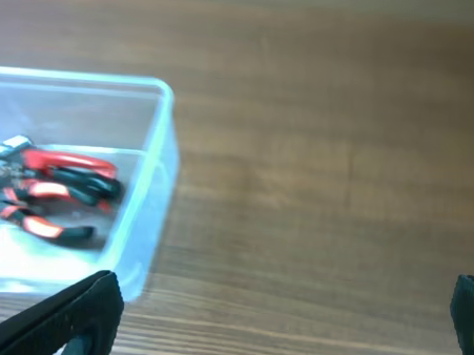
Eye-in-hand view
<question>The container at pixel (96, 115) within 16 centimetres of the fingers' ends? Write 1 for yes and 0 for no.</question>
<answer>0</answer>
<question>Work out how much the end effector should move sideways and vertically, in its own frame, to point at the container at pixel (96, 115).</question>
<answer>left: 19.2 centimetres / down: 2.5 centimetres</answer>
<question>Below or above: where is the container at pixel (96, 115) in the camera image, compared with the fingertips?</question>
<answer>above</answer>
